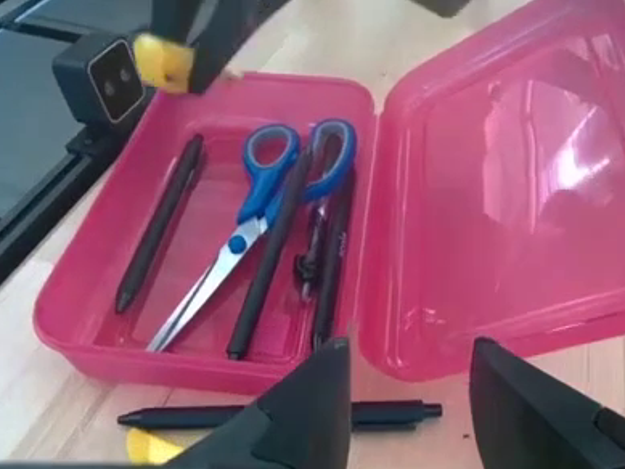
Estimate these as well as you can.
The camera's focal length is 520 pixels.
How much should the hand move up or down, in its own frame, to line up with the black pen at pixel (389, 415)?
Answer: 7.9 centimetres down
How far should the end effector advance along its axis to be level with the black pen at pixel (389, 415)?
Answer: 10.1 centimetres
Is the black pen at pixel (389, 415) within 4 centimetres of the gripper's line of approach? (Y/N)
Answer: N
